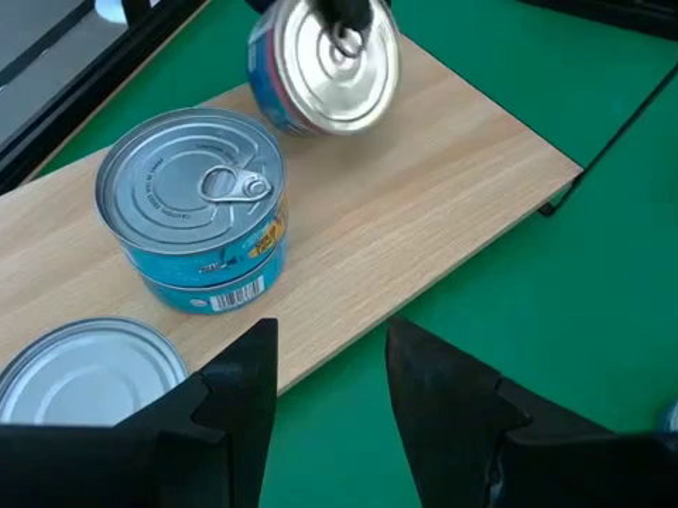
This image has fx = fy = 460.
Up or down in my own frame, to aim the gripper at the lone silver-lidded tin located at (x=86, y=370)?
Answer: down
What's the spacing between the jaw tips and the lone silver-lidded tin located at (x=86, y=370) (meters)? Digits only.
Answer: 0.131
